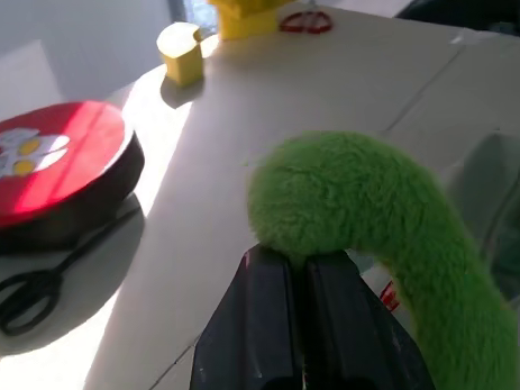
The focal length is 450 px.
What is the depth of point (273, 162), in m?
0.087
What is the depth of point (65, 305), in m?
0.367
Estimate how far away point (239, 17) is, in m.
0.659
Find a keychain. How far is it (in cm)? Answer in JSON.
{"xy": [384, 230], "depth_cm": 8.7}
